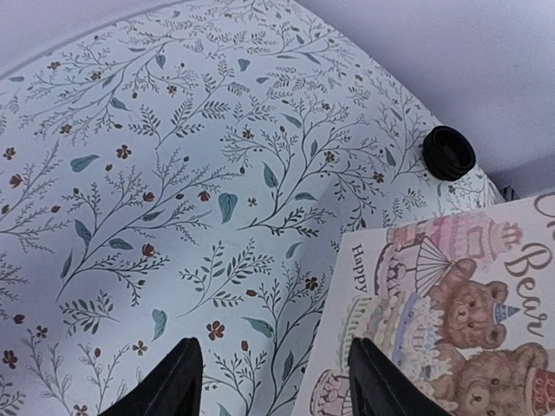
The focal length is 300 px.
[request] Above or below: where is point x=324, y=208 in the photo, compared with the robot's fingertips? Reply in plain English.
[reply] Point x=324, y=208 appears above the robot's fingertips in the photo.
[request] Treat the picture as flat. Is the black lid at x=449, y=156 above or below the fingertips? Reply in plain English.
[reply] In the picture, the black lid at x=449, y=156 is above the fingertips.
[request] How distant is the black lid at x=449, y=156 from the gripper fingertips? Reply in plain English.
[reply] I'd put it at 45.0cm.
